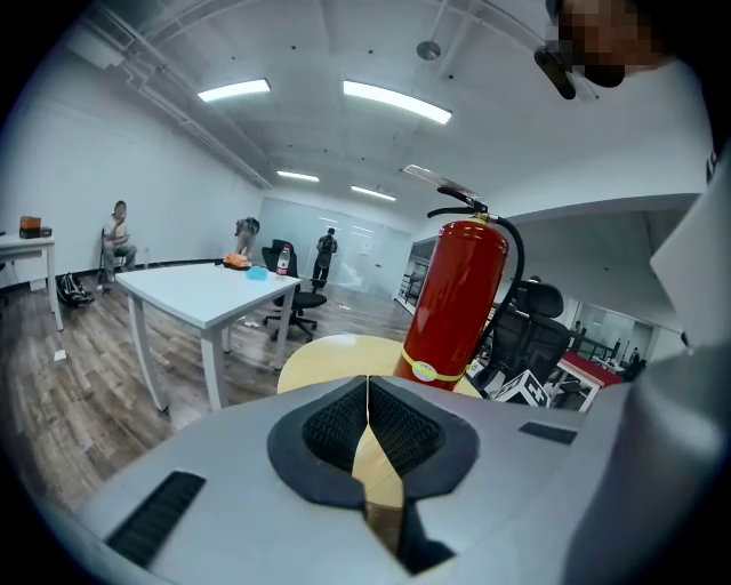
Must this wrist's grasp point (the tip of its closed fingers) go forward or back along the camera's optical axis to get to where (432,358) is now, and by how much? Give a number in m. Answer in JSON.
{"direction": "forward", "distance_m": 0.158}

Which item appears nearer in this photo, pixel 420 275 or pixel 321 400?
pixel 321 400

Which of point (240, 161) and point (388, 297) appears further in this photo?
point (388, 297)

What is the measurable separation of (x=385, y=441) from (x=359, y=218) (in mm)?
5764

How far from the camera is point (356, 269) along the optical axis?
216.32 inches

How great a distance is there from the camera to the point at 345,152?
3.859m

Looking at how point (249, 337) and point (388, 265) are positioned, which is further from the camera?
point (388, 265)

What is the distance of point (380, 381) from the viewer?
0.101 metres

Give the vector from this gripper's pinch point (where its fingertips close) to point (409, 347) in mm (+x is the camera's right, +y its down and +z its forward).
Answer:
(71, 50, 194)

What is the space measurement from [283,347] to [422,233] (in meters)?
4.958

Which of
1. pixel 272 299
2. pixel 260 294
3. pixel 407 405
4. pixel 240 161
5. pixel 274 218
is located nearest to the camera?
pixel 407 405

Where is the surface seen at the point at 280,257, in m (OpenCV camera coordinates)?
(-0.538, -0.215, 1.006)

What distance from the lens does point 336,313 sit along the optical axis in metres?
3.052

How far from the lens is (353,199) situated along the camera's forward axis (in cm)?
518.6

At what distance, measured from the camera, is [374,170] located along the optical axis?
4.390 meters

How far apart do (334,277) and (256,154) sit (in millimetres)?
4296

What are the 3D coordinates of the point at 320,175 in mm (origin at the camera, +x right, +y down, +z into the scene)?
(-1496, -3806, 4907)

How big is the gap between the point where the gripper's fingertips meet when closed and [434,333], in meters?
0.194

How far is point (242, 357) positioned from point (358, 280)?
4.451 meters

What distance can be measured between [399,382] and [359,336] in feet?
1.996

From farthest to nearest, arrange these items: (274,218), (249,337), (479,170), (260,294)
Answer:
(274,218) > (479,170) > (249,337) > (260,294)

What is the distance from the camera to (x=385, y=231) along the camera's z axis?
5.378 m

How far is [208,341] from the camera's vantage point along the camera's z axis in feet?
1.373

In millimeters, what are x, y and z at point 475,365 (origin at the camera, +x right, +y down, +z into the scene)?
(1371, 920, 1858)

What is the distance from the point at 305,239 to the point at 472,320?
579.9 centimetres

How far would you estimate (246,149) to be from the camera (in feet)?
10.032

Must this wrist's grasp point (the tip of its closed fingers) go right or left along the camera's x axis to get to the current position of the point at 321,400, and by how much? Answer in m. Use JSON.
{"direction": "left", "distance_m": 0.030}
